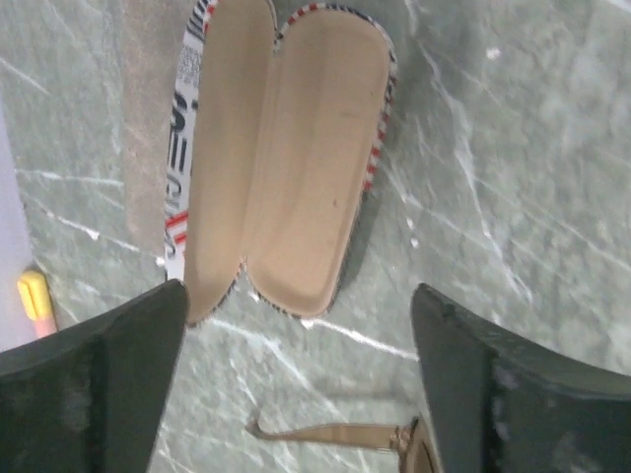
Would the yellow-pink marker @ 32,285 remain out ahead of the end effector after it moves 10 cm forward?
yes
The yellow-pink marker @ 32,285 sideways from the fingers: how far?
25.8 cm to the left
